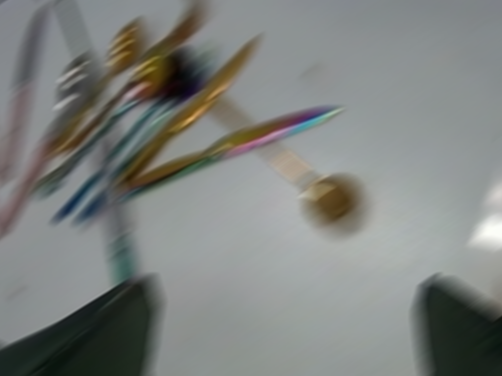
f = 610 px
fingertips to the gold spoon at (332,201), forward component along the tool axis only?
9.5 inches

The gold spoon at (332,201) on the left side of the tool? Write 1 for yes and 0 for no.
0

